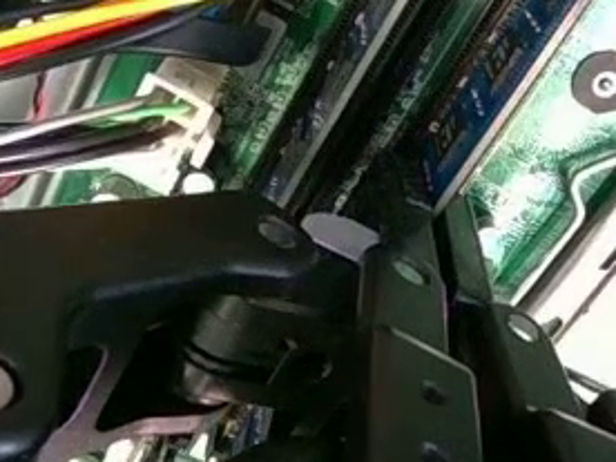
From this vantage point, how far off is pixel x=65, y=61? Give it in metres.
approx. 0.115 metres
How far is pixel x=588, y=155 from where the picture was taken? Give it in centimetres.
approx. 16.8 centimetres
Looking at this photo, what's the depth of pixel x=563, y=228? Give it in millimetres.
approx. 174 millimetres
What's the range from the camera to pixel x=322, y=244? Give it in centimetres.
approx. 13.1 centimetres
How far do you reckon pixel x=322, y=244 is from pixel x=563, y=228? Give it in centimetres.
approx. 6.6 centimetres
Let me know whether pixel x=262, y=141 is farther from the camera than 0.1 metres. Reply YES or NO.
YES
